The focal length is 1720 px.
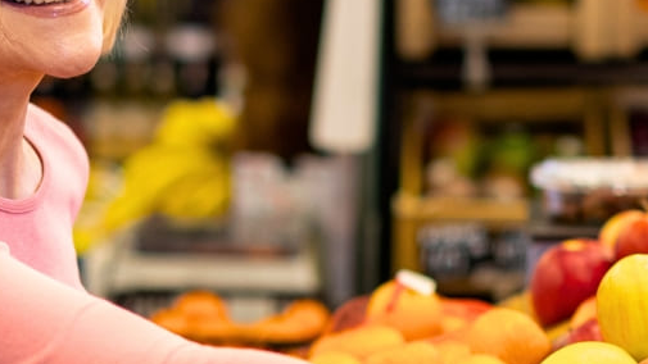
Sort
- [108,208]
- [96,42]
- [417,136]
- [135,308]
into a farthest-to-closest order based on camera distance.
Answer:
[108,208] > [417,136] > [135,308] > [96,42]

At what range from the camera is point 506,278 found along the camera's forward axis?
3.54 m

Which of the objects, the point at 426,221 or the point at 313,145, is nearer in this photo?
the point at 426,221

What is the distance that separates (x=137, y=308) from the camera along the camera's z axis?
322cm

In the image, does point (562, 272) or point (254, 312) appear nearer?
point (562, 272)

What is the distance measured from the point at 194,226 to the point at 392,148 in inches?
19.8

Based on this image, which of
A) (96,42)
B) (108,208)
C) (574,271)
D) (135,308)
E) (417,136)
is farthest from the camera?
(108,208)

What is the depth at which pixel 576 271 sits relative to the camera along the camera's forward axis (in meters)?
1.95

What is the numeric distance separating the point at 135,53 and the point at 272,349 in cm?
532

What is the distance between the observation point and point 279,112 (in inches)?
185

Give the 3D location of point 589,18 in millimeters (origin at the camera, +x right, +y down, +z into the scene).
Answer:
(568, -351, 3744)

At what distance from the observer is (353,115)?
369 cm

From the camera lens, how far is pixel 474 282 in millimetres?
3568

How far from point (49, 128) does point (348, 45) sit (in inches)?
73.7

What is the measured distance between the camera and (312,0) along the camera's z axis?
15.0 ft

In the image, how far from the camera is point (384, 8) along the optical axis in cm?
392

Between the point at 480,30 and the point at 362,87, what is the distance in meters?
0.29

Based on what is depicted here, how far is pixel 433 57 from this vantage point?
383cm

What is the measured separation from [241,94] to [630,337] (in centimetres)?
329

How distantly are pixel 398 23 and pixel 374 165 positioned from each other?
361 millimetres

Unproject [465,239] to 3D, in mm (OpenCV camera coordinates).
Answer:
(289, 117, 3580)

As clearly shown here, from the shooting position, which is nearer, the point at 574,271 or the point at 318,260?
the point at 574,271

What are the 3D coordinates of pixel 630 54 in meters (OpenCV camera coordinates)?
(0.66, -0.28, 3.79)
